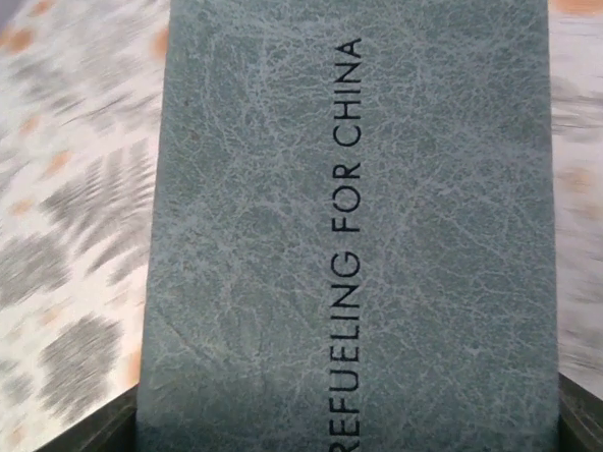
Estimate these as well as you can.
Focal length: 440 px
Query: What's the z-distance of the spot at (544, 117) from the camera? Answer in mm.
Result: The spot at (544, 117) sits about 71 mm away.
Query: Estimate the camera's range to the spot at (118, 377). Answer in mm.
Result: Depth: 265 mm.
Query: Now find how far the spot at (368, 48) is from the spot at (544, 117). Answer in mm.
Result: approx 32 mm
Query: How far off is the spot at (464, 103) from whoever took this picture? Answer in mm.
Result: Looks like 73 mm.
Query: the depth at the spot at (168, 100)? Answer in mm.
Result: It's about 78 mm away.
Query: Hey, which is nearer the camera, the spot at (46, 83) or the spot at (368, 48)?
Result: The spot at (368, 48) is in front.
Query: Looking at this photo, what's the depth of the spot at (436, 404)? Answer in mm.
Result: About 65 mm from the camera.
